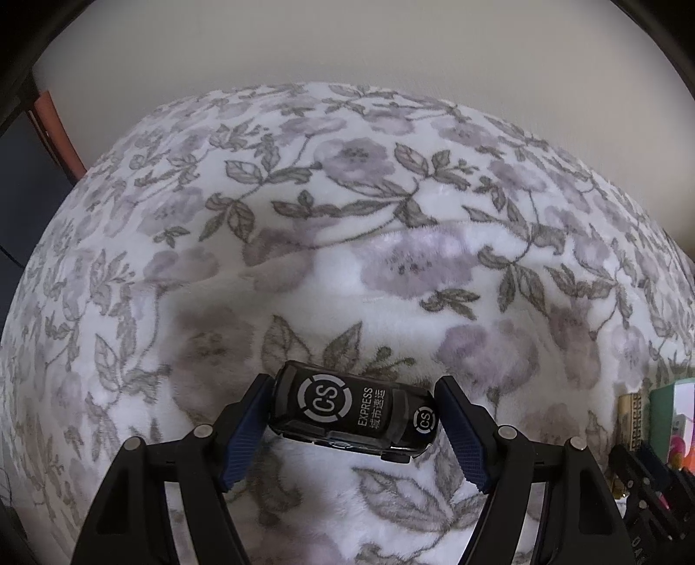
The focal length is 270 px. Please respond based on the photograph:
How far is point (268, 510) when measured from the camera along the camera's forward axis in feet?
0.331

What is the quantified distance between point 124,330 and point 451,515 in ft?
0.769

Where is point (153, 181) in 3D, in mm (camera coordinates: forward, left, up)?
(205, 213, 133)

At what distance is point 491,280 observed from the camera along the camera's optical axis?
15.2 centimetres

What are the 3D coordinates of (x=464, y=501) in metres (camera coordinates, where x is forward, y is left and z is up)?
(0.102, -0.059, -0.101)

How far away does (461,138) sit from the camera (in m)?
0.220

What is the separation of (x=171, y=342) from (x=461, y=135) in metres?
0.315

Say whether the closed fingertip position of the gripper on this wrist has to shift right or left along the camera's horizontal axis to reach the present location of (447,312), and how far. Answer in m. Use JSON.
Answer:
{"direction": "right", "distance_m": 0.054}

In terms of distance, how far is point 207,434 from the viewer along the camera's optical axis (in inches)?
2.60

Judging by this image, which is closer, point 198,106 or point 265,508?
point 265,508

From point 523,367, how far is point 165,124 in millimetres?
534

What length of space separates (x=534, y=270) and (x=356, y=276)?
0.411 ft

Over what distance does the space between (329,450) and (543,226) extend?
8.68 inches

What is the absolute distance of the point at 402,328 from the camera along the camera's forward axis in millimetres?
140

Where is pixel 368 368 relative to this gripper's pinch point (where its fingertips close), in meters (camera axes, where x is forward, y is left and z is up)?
(0.002, -0.008, 0.003)

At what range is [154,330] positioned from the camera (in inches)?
5.45

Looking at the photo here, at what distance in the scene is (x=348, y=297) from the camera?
14.7 centimetres

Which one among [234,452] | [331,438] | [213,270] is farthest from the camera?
[213,270]

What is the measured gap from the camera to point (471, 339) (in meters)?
0.138

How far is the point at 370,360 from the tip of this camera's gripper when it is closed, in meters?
0.012

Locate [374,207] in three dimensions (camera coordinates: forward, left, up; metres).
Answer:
(0.176, -0.015, 0.068)

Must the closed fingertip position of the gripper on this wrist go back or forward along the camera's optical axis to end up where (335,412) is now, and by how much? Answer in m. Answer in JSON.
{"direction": "back", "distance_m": 0.044}

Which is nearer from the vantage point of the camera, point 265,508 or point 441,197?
point 265,508

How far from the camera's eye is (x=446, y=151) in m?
0.208

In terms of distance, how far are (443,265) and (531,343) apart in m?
0.075

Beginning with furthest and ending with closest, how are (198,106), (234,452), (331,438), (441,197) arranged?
1. (198,106)
2. (441,197)
3. (331,438)
4. (234,452)

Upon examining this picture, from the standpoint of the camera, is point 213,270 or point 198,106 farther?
point 198,106
